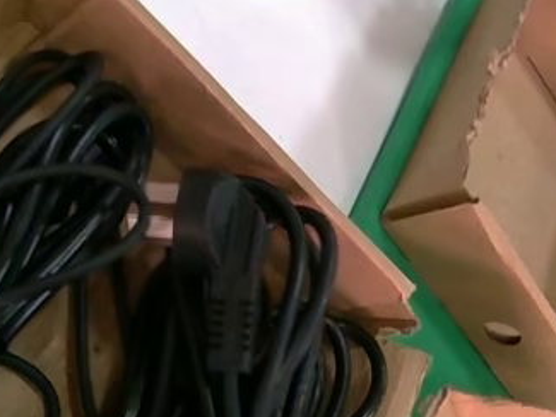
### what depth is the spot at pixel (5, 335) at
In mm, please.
~186 mm

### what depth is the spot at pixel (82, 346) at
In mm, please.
~222 mm

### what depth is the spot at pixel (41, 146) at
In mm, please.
~204 mm

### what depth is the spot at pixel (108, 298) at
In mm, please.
~240 mm

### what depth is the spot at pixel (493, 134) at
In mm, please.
~464 mm

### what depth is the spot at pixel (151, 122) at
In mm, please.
~253 mm

